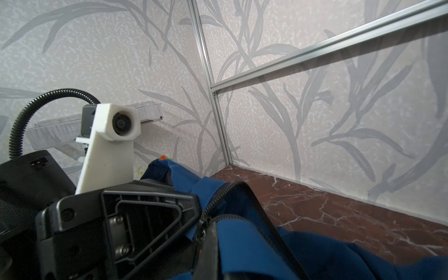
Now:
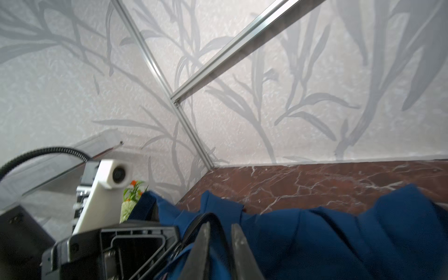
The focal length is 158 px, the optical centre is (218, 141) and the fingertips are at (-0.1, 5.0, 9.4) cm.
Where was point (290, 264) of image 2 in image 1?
out of view
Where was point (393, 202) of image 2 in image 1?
[442, 269]
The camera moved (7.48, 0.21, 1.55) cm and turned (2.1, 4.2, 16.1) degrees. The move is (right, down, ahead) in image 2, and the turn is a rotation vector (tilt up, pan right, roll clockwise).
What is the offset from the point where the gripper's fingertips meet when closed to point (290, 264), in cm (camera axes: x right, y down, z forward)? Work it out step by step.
Match in image 1: out of view, so can't triangulate
Depth ≈ 20.6 cm
Right of the camera ≈ 9.5 cm
Down from the camera ≈ 15.1 cm
From the fingertips = (right, down, depth) − fingertips = (9.5, 15.1, 20.6) − (-0.1, 5.0, 9.4) = (9.6, 10.1, 11.2) cm
Between the fingers? no
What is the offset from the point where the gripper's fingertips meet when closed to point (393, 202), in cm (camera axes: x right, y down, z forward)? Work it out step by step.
Match in image 1: (442, 269)
Lens distortion: small, but non-square pixels can throw off triangulation
Depth ≈ 18.7 cm
Right of the camera ≈ 20.8 cm
Down from the camera ≈ 6.8 cm
From the fingertips = (right, down, depth) − fingertips = (20.8, 6.8, 18.7) − (-0.1, 5.0, 9.4) = (20.9, 1.8, 9.3) cm
Between the fingers? no
